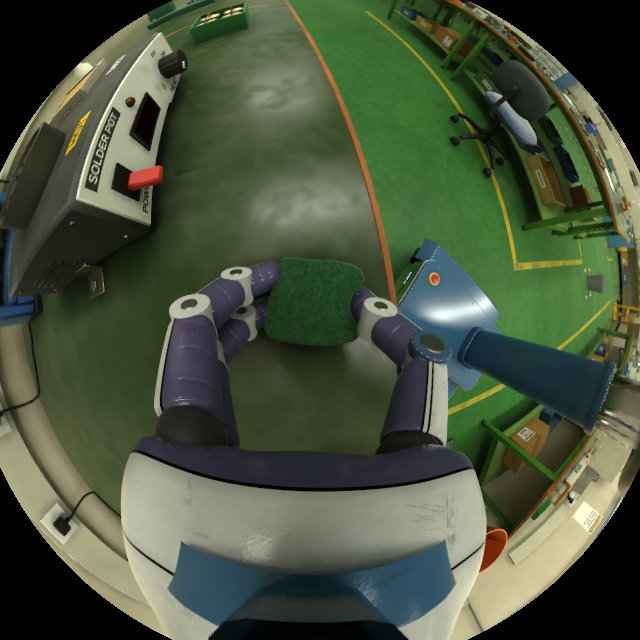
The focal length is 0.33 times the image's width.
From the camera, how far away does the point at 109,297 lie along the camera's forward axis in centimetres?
13.1

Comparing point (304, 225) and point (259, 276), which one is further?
point (304, 225)

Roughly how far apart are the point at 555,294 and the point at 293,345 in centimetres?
231.1

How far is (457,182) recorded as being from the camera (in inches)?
34.99

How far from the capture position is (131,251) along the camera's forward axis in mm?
127

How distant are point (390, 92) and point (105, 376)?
1862mm

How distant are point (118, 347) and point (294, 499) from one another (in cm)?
22.2

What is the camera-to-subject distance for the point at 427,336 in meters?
0.086

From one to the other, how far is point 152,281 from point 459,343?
91.9 centimetres

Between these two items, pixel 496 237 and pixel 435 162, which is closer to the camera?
pixel 435 162

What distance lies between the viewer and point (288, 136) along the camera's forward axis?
0.406 ft

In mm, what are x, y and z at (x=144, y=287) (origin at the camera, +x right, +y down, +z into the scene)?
(-146, -27, 133)

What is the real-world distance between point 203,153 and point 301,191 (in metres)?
0.099

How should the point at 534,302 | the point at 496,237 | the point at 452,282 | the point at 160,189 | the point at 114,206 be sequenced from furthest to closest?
the point at 534,302, the point at 496,237, the point at 452,282, the point at 160,189, the point at 114,206

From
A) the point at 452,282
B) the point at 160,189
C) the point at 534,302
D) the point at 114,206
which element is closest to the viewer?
the point at 114,206

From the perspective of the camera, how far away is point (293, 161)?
0.418 feet

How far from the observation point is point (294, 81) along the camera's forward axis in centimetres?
11.2

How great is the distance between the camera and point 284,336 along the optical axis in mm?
113

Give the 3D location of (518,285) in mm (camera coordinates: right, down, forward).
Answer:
(1366, -237, 994)

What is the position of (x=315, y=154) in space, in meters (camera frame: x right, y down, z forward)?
(-0.003, -0.126, 0.127)

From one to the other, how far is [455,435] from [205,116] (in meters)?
1.750

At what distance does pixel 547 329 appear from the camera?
1067 millimetres

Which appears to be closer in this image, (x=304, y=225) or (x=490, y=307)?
(x=304, y=225)
